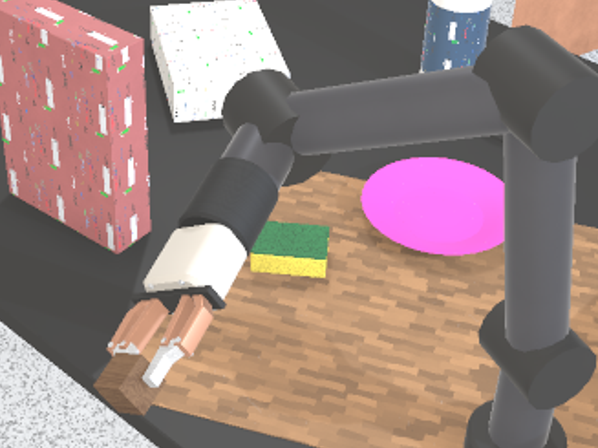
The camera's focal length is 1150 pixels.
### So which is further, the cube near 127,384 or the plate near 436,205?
The plate lies farther out.

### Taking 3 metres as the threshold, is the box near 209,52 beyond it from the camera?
No.

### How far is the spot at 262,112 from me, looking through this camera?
0.99 metres.

